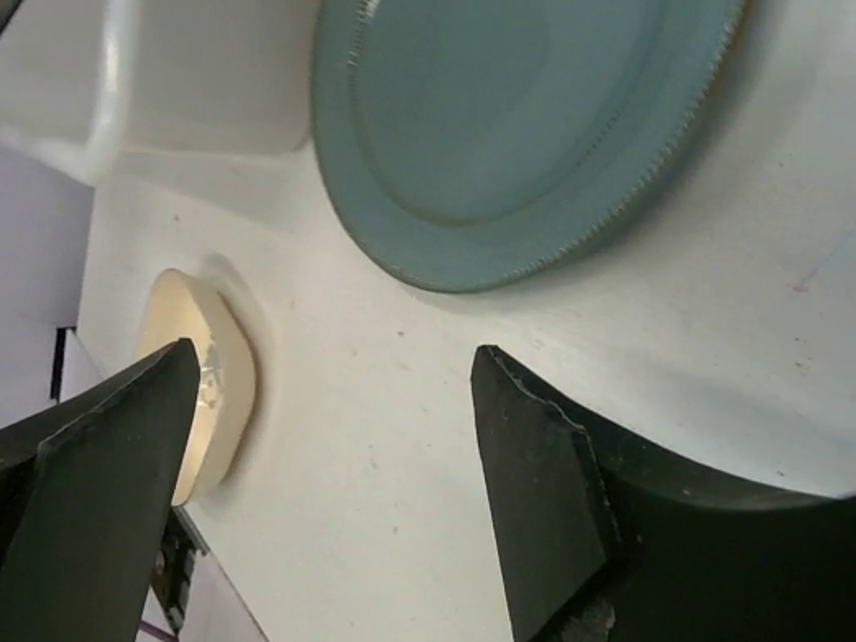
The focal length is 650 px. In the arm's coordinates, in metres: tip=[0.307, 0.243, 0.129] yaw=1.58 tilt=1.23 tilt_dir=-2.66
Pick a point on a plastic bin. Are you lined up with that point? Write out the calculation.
Plastic bin: pixel (165, 33)
Spot straight below the gripper: (616, 361)
Gap right in the image ~ -0.148 m
Gap up in the image ~ 0.145 m
Image right, in the arm's axes = (cos(yaw), sin(yaw)) = (cos(1.58), sin(1.58)) = (-0.009, 1.000)
Image up, in the arm's axes = (-sin(yaw), cos(yaw)) = (-1.000, -0.009)
Move = gap right * image right + gap up * image up = -0.148 * (-0.009, 1.000) + 0.145 * (-1.000, -0.009) = (-0.144, -0.149) m
Goal = tip + move = (0.307, 0.243) + (-0.144, -0.149) = (0.163, 0.094) m
Distance to move = sqrt((-0.144)**2 + (-0.149)**2) = 0.207 m
Lined up (within 0.02 m)? 0.207 >= 0.02, so no
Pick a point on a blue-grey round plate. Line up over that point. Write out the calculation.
Blue-grey round plate: pixel (541, 68)
Spot straight below the gripper: (616, 361)
Gap right in the image ~ -0.021 m
Gap up in the image ~ 0.110 m
Image right, in the arm's axes = (cos(yaw), sin(yaw)) = (cos(1.58), sin(1.58)) = (-0.009, 1.000)
Image up, in the arm's axes = (-sin(yaw), cos(yaw)) = (-1.000, -0.009)
Move = gap right * image right + gap up * image up = -0.021 * (-0.009, 1.000) + 0.110 * (-1.000, -0.009) = (-0.110, -0.022) m
Goal = tip + move = (0.307, 0.243) + (-0.110, -0.022) = (0.197, 0.221) m
Distance to move = sqrt((-0.110)**2 + (-0.022)**2) = 0.112 m
Lined up before the move (within 0.02 m)? 0.112 >= 0.02, so no
